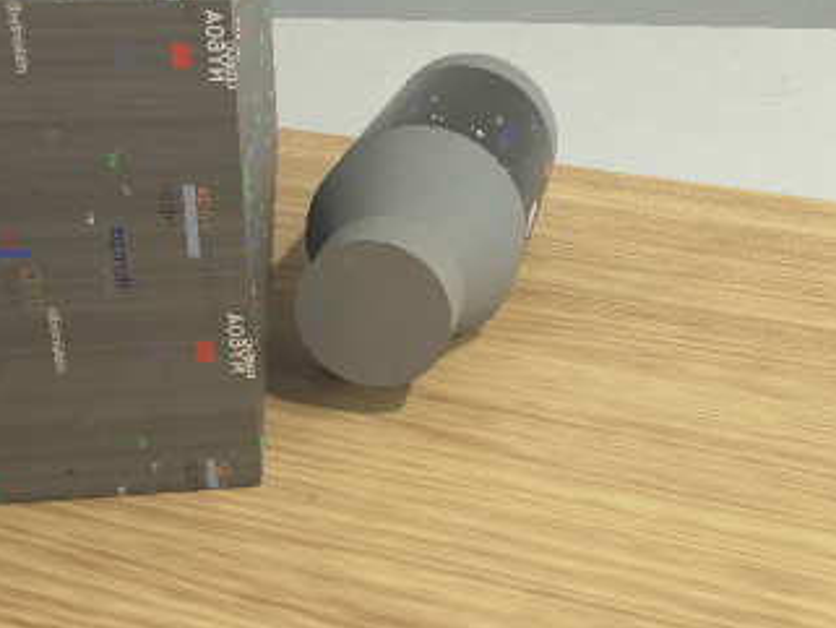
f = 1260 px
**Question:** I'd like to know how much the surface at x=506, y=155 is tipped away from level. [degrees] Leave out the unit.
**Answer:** 49

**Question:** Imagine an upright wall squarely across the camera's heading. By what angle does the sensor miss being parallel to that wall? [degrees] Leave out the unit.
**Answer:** 25

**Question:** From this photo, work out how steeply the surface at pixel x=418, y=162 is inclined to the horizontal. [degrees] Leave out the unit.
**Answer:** 25

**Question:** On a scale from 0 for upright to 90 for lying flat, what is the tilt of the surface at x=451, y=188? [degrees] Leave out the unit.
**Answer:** 51

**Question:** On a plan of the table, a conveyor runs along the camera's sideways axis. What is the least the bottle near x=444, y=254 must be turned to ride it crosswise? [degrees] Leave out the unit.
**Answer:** 12

